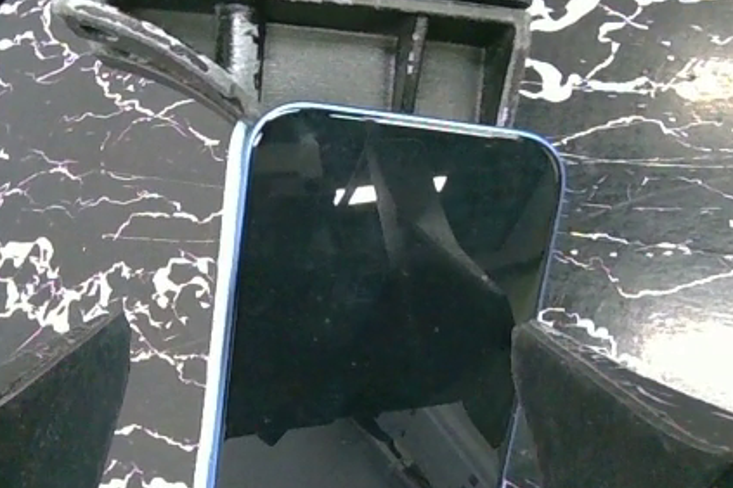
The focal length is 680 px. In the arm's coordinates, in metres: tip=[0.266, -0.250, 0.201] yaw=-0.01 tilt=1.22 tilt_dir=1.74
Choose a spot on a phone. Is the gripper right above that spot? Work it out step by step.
Phone: at (387, 236)
Spot straight below the gripper: (317, 337)
Gap right in the picture ≈ 0.018 m
Gap up in the picture ≈ 0.021 m
Picture right, in the arm's axes = (cos(yaw), sin(yaw)) = (cos(-0.01), sin(-0.01)) = (1.000, -0.010)
Picture up, in the arm's axes = (-sin(yaw), cos(yaw)) = (0.010, 1.000)
Move = gap right × picture right + gap up × picture up = 0.018 × (1.000, -0.010) + 0.021 × (0.010, 1.000) = (0.018, 0.021) m
Target = tip + move = (0.266, -0.250) + (0.018, 0.021) = (0.284, -0.229) m
Length of the move = √(0.018² + 0.021²) = 0.028 m
Lined up (within 0.02 m)? 0.028 ≥ 0.02, so no
